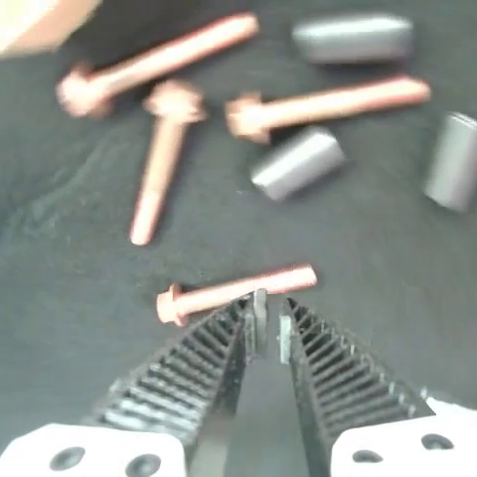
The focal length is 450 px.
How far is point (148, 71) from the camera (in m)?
0.16
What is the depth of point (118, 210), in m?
0.20
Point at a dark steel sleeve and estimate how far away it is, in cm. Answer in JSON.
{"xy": [376, 37], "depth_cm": 16.1}
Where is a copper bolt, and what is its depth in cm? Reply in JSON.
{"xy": [84, 93], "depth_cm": 16.3}
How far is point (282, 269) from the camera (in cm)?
21.1
